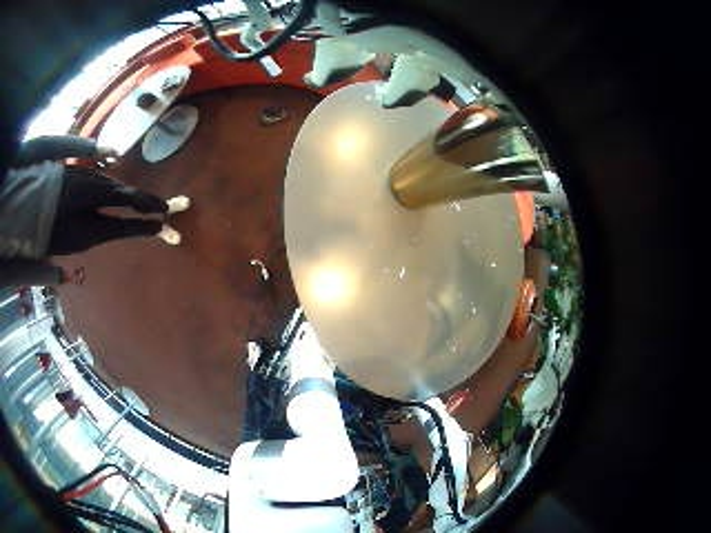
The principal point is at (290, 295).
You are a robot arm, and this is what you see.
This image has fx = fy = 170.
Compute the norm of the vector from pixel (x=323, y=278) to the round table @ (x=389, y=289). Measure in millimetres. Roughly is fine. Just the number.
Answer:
140
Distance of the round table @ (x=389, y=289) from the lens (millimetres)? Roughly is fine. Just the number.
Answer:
303
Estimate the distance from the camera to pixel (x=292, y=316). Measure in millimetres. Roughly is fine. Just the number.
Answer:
1332
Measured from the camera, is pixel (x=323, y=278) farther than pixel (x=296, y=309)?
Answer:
No
